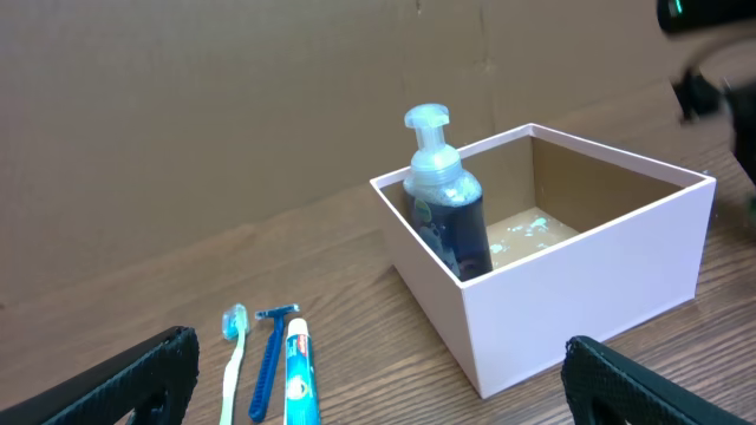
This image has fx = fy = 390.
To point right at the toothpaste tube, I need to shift 2.3 inches to the left and 6.6 inches down.
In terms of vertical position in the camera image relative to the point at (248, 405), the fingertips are further up.
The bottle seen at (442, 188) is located 8.2 inches from the end effector's fingertips.
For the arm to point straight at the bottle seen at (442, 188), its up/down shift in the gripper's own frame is 1.5 inches down.
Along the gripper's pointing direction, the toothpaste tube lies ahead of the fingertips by 5.6 inches.
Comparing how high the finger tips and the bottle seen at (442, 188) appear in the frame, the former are lower.
